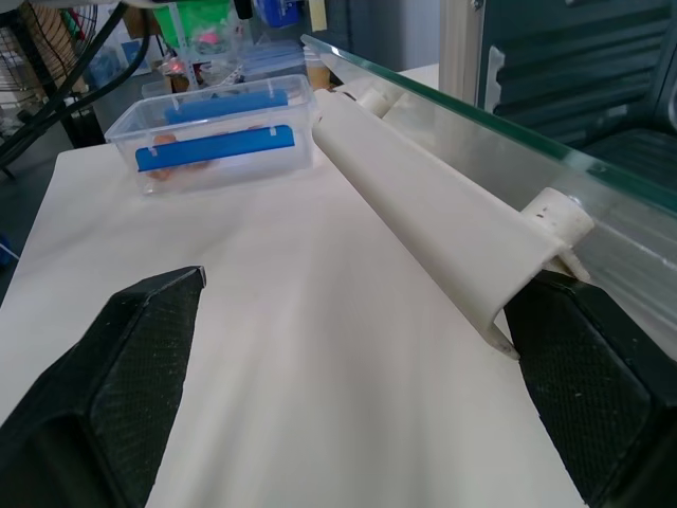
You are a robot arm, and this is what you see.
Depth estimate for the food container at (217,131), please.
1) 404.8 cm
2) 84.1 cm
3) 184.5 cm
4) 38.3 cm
4

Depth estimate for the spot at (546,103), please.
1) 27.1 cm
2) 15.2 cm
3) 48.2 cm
1

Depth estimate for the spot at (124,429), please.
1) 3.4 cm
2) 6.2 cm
2

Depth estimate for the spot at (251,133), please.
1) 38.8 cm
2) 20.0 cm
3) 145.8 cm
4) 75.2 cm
1

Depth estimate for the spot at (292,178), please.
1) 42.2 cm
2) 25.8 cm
1

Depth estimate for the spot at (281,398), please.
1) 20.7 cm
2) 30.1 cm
1

